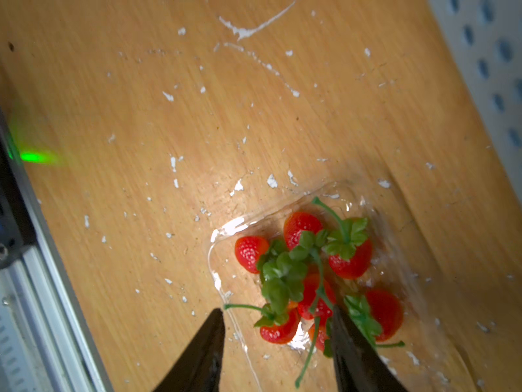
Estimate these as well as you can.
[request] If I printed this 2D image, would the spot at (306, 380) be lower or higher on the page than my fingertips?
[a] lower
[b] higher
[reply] [a] lower
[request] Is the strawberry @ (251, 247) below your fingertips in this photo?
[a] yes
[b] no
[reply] [b] no
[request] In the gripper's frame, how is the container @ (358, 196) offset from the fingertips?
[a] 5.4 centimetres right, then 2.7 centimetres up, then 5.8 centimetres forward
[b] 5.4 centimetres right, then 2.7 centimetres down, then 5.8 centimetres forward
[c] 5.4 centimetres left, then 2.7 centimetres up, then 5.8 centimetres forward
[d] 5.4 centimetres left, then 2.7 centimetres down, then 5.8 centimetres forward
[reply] [a] 5.4 centimetres right, then 2.7 centimetres up, then 5.8 centimetres forward
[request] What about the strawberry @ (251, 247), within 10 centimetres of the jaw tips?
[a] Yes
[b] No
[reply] [a] Yes
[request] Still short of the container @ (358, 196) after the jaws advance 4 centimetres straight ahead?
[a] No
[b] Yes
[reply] [b] Yes
